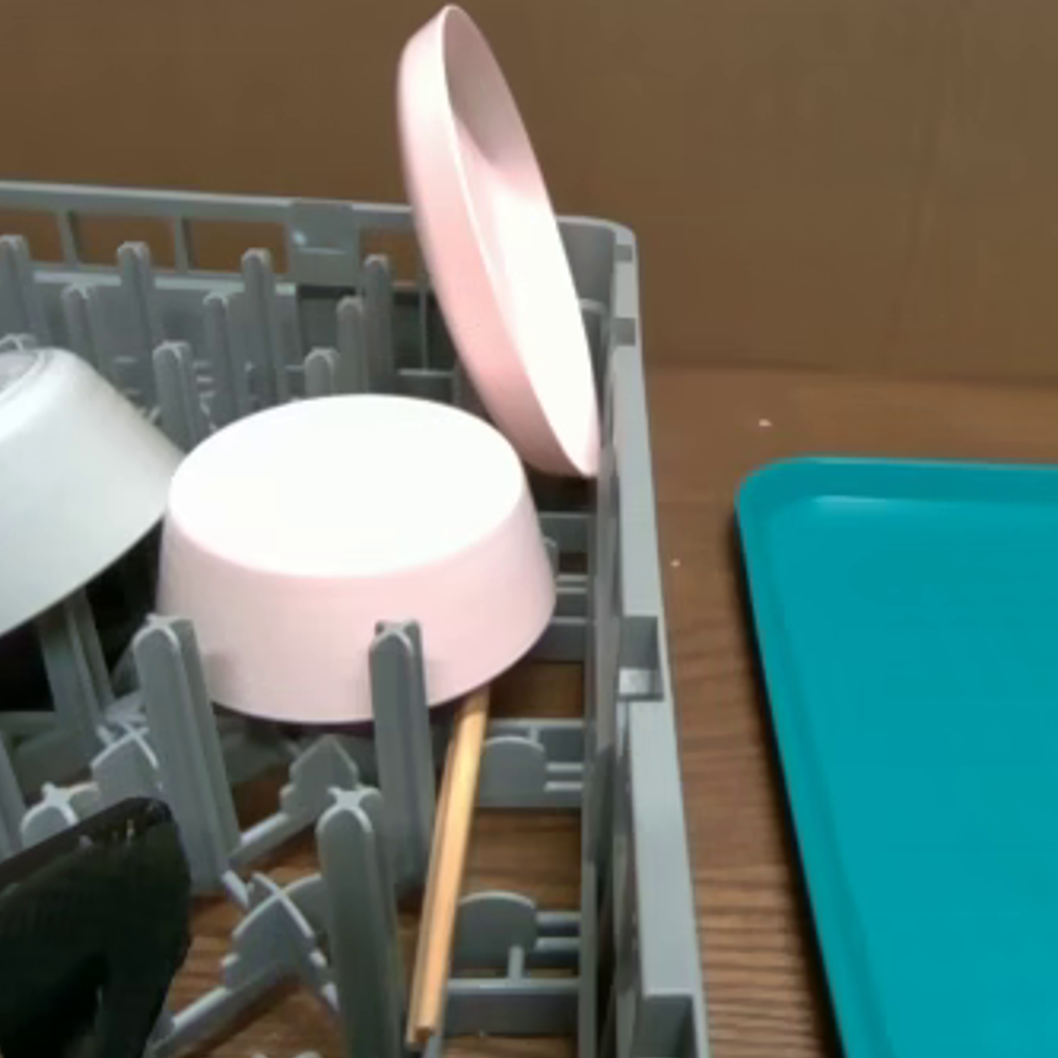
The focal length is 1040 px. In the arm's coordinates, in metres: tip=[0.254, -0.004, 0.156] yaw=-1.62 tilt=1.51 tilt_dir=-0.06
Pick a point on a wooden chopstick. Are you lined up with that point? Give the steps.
Wooden chopstick: pixel (468, 738)
Going straight down, the gripper lands: below the picture
Error right in the picture ~ -0.046 m
Error up in the picture ~ 0.147 m
Picture right, in the arm's axes = (cos(yaw), sin(yaw)) = (cos(-1.62), sin(-1.62)) = (-0.049, -0.999)
Picture up, in the arm's axes = (-sin(yaw), cos(yaw)) = (0.999, -0.049)
Move = error right * picture right + error up * picture up = -0.046 * (-0.049, -0.999) + 0.147 * (0.999, -0.049) = (0.149, 0.039) m
New position = tip + move = (0.254, -0.004) + (0.149, 0.039) = (0.403, 0.035) m
Distance to move = sqrt(0.149**2 + 0.039**2) = 0.154 m
Lined up (within 0.02 m)? 0.154 >= 0.02, so no
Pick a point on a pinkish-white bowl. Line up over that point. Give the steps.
Pinkish-white bowl: pixel (354, 522)
Going straight down, the gripper lands: below the picture
Error right in the picture ~ -0.079 m
Error up in the picture ~ 0.165 m
Picture right, in the arm's axes = (cos(yaw), sin(yaw)) = (cos(-1.62), sin(-1.62)) = (-0.049, -0.999)
Picture up, in the arm's axes = (-sin(yaw), cos(yaw)) = (0.999, -0.049)
Move = error right * picture right + error up * picture up = -0.079 * (-0.049, -0.999) + 0.165 * (0.999, -0.049) = (0.169, 0.071) m
New position = tip + move = (0.254, -0.004) + (0.169, 0.071) = (0.423, 0.067) m
Distance to move = sqrt(0.169**2 + 0.071**2) = 0.183 m
Lined up before the move (within 0.02 m)? 0.183 >= 0.02, so no
